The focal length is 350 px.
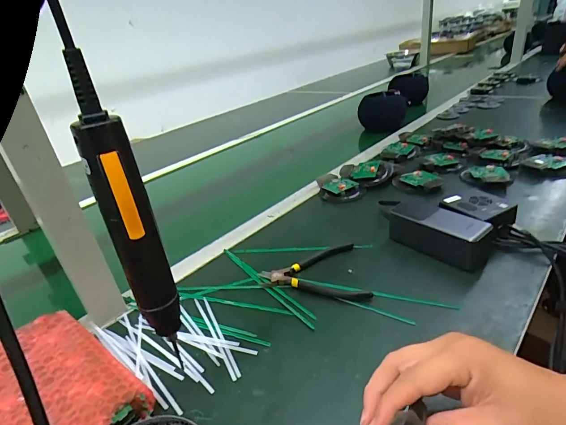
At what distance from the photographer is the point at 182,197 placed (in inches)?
46.93

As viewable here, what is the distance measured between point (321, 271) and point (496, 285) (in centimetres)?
21.6

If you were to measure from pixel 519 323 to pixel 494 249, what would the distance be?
13.2cm

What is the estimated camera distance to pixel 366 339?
38.7 centimetres

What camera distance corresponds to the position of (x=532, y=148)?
0.717 meters

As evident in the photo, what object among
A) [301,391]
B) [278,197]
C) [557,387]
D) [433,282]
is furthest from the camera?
[278,197]

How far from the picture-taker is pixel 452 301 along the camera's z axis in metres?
0.419

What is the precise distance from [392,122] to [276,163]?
0.398 meters

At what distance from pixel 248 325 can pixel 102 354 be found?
0.158m

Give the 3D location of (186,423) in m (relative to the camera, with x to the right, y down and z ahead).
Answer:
(-0.084, 0.183, 0.304)

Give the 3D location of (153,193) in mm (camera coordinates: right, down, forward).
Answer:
(-427, -63, 1154)

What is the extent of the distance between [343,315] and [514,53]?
1496 mm

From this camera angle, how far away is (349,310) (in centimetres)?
42.2

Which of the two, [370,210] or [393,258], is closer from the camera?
[393,258]

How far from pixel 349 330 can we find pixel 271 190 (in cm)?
93.4

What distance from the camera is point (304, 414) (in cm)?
31.7

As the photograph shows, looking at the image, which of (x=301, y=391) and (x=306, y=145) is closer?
(x=301, y=391)

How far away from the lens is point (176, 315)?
30.5 centimetres

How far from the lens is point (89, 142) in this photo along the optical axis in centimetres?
22.4

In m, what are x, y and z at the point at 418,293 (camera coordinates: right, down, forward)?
(0.169, 0.101, 0.437)

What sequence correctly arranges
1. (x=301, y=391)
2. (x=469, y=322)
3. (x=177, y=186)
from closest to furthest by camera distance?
(x=301, y=391) < (x=469, y=322) < (x=177, y=186)

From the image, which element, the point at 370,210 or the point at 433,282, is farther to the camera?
the point at 370,210

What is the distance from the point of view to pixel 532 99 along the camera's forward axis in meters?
1.095
